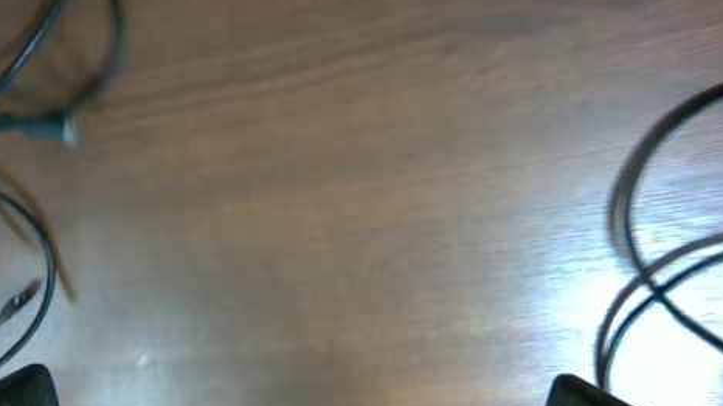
What's the z-distance of the spot at pixel column 6, row 327 from the camera? A rough figure will do. ~0.38 m.
What's the 3D distance the spot at pixel column 247, row 237 to the spot at pixel column 6, row 327? A rough figure will do. ~0.23 m.
In three-dimensional space, how far apart are the spot at pixel column 8, row 321 and the spot at pixel column 638, row 338? A rough figure will do. ~0.47 m.
Determine whether the spot at pixel column 131, row 123 is positioned farther from the camera than the spot at pixel column 264, row 381. Write 1 for yes and 0 for no. 0
